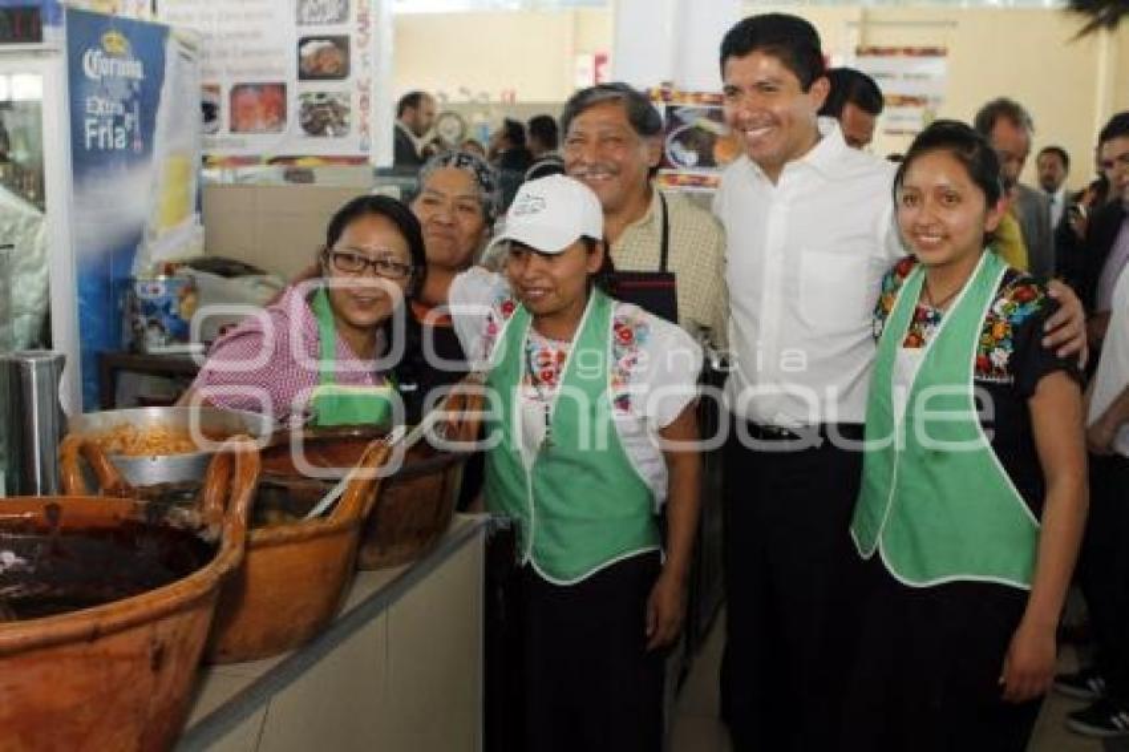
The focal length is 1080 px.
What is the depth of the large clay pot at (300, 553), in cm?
113.0
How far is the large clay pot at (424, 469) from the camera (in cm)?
142.5
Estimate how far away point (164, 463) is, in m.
1.49
